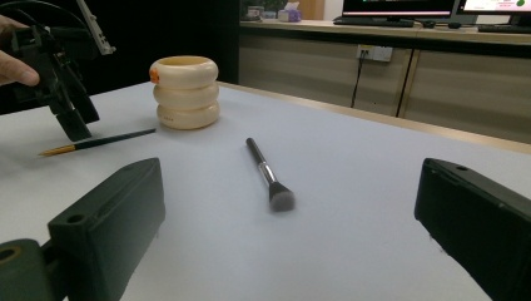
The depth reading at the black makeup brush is 0.260 m.
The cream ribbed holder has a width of 0.098 m.
